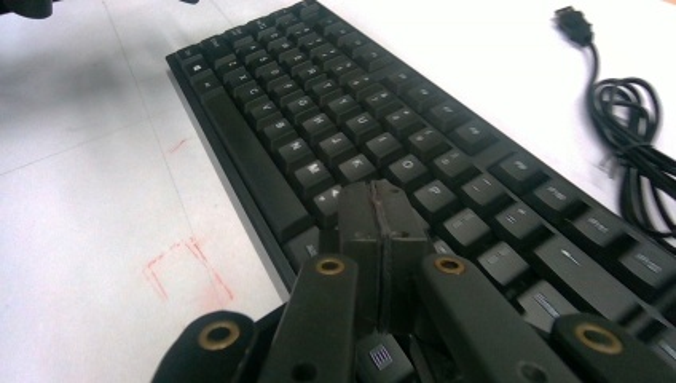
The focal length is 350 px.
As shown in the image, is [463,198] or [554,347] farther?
[463,198]

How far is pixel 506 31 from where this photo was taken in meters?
0.26

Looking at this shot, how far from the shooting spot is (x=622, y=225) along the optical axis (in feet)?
0.44

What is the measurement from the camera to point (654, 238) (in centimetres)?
14.5

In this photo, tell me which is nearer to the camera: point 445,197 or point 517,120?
point 445,197

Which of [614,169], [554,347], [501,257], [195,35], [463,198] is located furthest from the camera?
[195,35]

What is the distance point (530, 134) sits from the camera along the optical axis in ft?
0.65

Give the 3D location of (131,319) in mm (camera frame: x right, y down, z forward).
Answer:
(-88, 55, 147)

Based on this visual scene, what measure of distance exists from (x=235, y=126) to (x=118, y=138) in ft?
0.29

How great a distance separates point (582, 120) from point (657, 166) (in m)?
0.05

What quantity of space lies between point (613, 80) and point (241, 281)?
0.24m

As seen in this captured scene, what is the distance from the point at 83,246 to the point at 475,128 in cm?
20.4

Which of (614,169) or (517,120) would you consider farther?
(517,120)

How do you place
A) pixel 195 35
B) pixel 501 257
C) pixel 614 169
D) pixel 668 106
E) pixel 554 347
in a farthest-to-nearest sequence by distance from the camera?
pixel 195 35, pixel 668 106, pixel 614 169, pixel 501 257, pixel 554 347

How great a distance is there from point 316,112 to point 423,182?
7.3cm

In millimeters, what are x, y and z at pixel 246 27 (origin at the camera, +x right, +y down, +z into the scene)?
(-68, -122, 259)

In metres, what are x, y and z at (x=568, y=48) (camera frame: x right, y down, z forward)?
(0.165, -0.102, 0.246)

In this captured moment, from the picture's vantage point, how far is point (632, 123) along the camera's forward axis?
0.19 m

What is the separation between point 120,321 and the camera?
0.15 meters

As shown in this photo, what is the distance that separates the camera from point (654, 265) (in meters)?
0.12

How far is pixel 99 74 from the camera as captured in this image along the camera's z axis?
268mm

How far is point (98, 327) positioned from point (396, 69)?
20.2 centimetres

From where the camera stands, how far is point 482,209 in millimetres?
143
